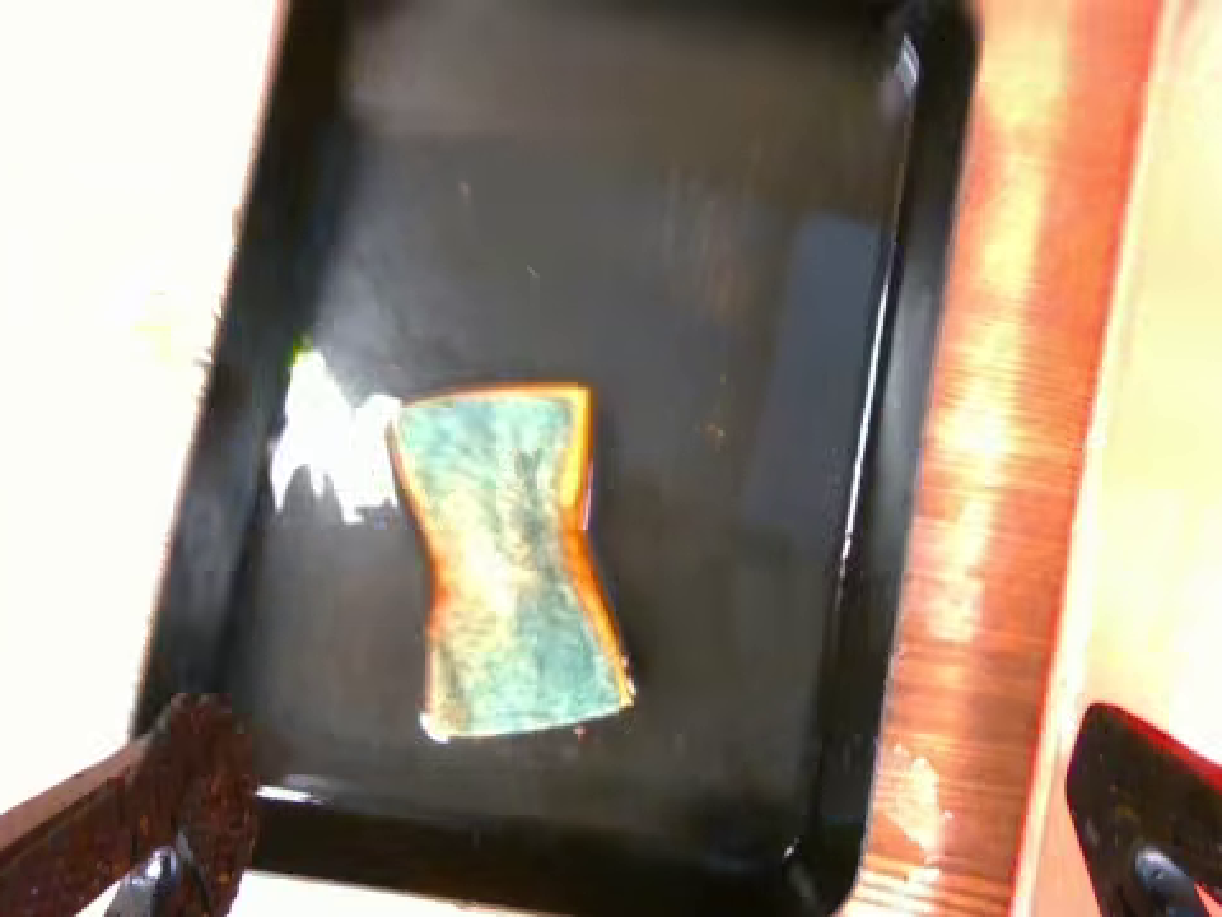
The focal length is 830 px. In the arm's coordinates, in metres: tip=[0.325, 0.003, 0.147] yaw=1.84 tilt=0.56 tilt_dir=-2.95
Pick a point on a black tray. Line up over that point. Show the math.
Black tray: at (607, 207)
Where the gripper would land: (634, 624)
Gap right in the picture: about -0.010 m
Gap up in the picture: about 0.127 m
Picture right, in the arm's axes = (cos(yaw), sin(yaw)) = (cos(1.84), sin(1.84)) = (-0.266, 0.964)
Picture up, in the arm's axes = (-sin(yaw), cos(yaw)) = (-0.964, -0.266)
Move = gap right * picture right + gap up * picture up = -0.010 * (-0.266, 0.964) + 0.127 * (-0.964, -0.266) = (-0.120, -0.043) m
Goal = tip + move = (0.325, 0.003) + (-0.120, -0.043) = (0.205, -0.040) m
Distance to move = sqrt((-0.120)^2 + (-0.043)^2) = 0.127 m
Already lined up (within 0.02 m)? 0.127 >= 0.02, so no
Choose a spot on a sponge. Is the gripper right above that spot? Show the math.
Sponge: at (512, 561)
Where the gripper would land: (634, 624)
Gap right in the picture: about -0.036 m
Gap up in the picture: about 0.018 m
Picture right, in the arm's axes = (cos(yaw), sin(yaw)) = (cos(1.84), sin(1.84)) = (-0.266, 0.964)
Picture up, in the arm's axes = (-sin(yaw), cos(yaw)) = (-0.964, -0.266)
Move = gap right * picture right + gap up * picture up = -0.036 * (-0.266, 0.964) + 0.018 * (-0.964, -0.266) = (-0.008, -0.039) m
Goal = tip + move = (0.325, 0.003) + (-0.008, -0.039) = (0.317, -0.036) m
Distance to move = sqrt((-0.008)^2 + (-0.039)^2) = 0.040 m
Lined up (within 0.02 m)? 0.040 >= 0.02, so no
